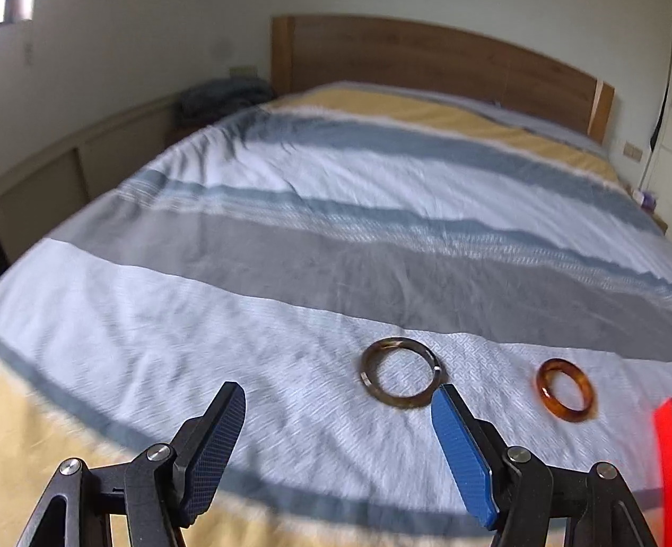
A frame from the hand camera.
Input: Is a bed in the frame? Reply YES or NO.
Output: YES
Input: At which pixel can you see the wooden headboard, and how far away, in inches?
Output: (437,58), 51.2 in
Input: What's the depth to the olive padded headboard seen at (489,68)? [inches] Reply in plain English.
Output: No olive padded headboard in view, so I can't say.
